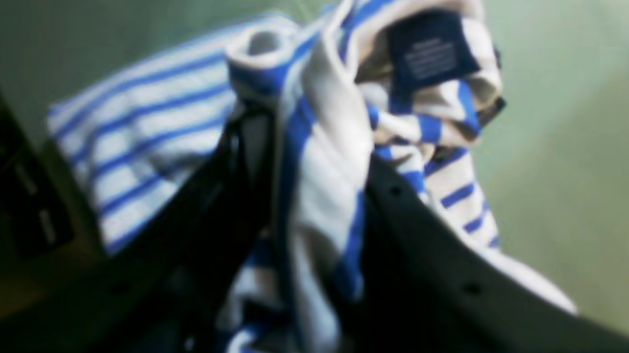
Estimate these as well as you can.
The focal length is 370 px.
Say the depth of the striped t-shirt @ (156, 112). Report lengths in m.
Approximately 0.218 m
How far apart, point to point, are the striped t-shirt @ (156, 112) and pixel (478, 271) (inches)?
Approximately 8.1 in
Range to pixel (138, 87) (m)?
Approximately 0.222 m
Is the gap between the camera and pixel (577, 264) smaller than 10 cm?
No
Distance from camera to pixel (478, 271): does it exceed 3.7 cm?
Yes
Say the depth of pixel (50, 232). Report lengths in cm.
Approximately 86.8 cm
